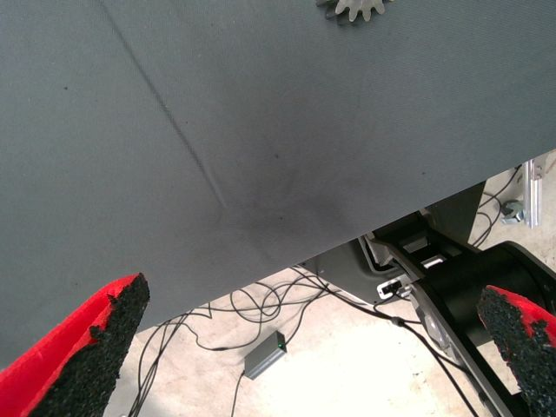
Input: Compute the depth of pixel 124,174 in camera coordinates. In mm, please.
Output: 209 millimetres
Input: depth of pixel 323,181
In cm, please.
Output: 22.8 centimetres
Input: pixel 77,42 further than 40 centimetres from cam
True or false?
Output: false
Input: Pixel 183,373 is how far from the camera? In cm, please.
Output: 138.8 centimetres
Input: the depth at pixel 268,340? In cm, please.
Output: 133.7 centimetres
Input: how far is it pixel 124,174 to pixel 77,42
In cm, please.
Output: 7.5 centimetres
